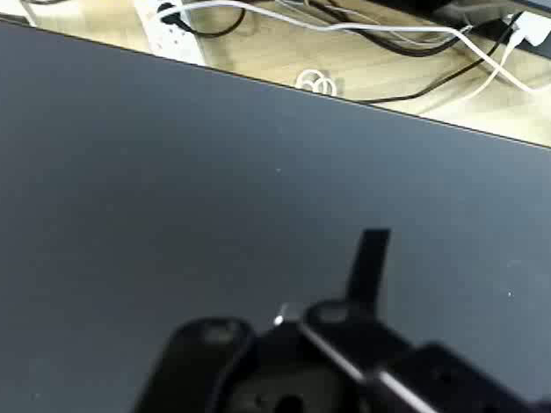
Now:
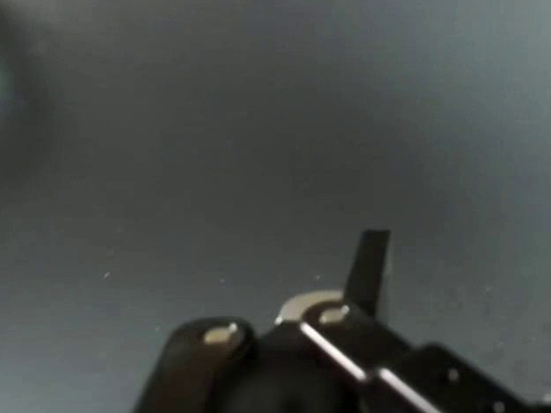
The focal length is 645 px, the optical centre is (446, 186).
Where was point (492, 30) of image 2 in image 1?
[275, 202]
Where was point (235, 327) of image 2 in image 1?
on the gripper
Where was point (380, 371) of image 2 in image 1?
on the gripper
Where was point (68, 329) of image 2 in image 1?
out of view
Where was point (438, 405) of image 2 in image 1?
on the gripper
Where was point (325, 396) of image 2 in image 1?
on the gripper
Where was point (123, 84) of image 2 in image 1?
out of view
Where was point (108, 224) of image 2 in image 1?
out of view
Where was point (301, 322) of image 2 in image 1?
on the gripper
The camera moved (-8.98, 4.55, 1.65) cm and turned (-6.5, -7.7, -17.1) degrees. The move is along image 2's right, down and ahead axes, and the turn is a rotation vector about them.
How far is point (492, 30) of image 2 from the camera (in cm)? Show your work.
Same point in image 1: (275, 202)
Lens distortion: small
Without the rotation = (275, 202) rotated by (6.5, 7.7, 17.1) degrees = (377, 93)
Shift in x = 377 - 492 = -115 px
Pixels from centre = 377 - 446 = -69 px
Depth = (focal length × move right - pixels from centre × move ahead) / shift = (645 × (-8.98) - (-69) × 1.65) / (-115) = (-5792.1 - (-113.85)) / (-115) = -5678.25 / (-115) = 49.4 cm
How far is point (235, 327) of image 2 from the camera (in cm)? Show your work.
Same point in image 1: it moves with the camera, so can't triangulate
Estimated depth ≈ 11.1 cm
